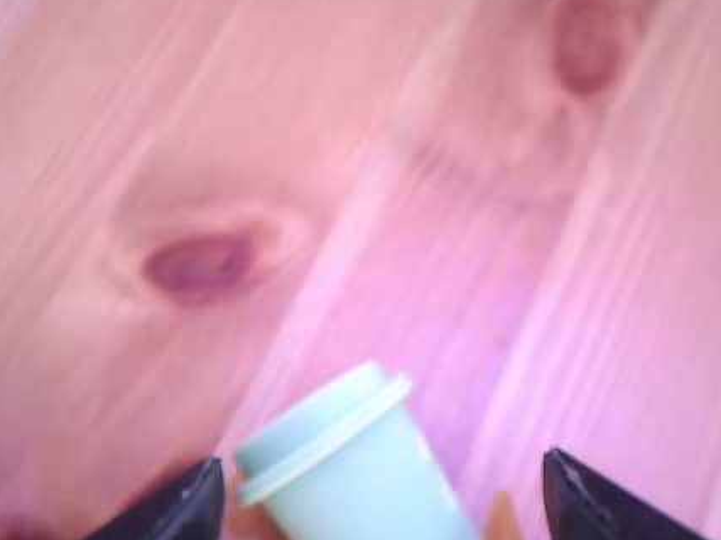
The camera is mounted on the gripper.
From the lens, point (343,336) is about 0.159 m away.
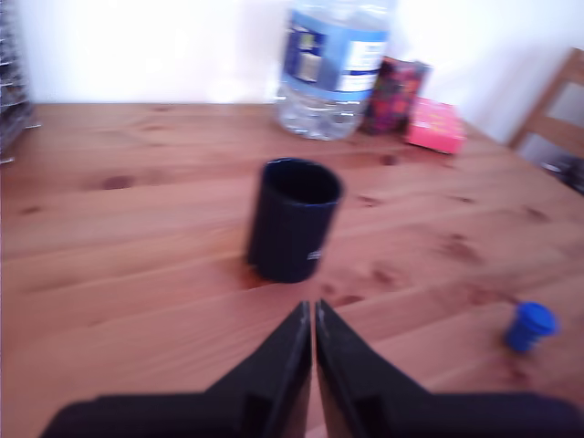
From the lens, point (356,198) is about 0.556 m away.
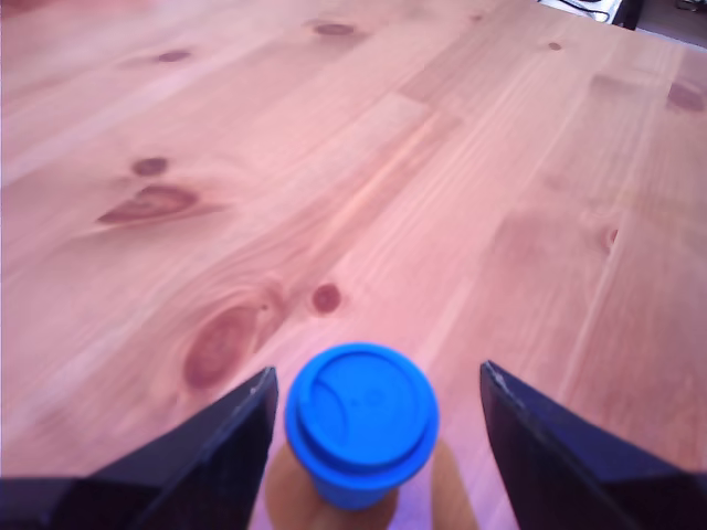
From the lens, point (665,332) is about 0.189 m away.
